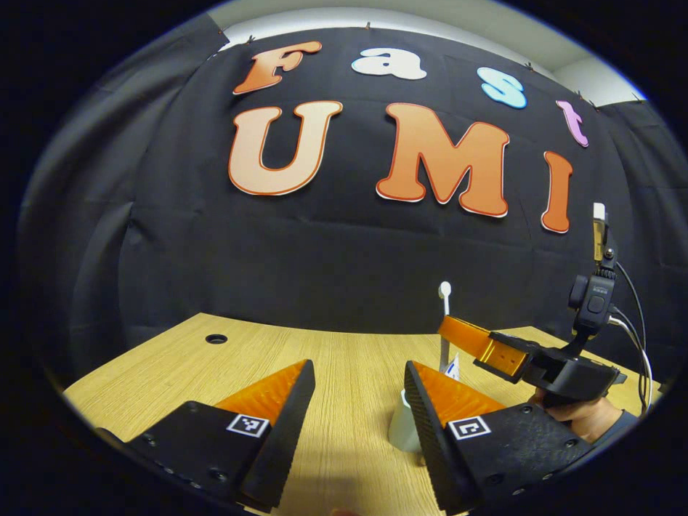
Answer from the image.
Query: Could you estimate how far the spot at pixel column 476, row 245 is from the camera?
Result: 55.8 centimetres
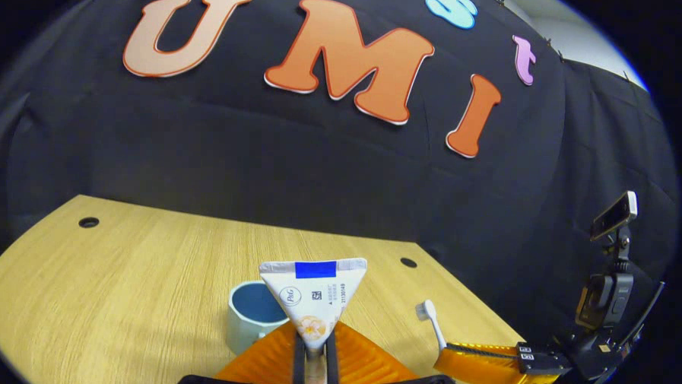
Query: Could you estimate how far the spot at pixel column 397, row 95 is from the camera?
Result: 59.4 centimetres
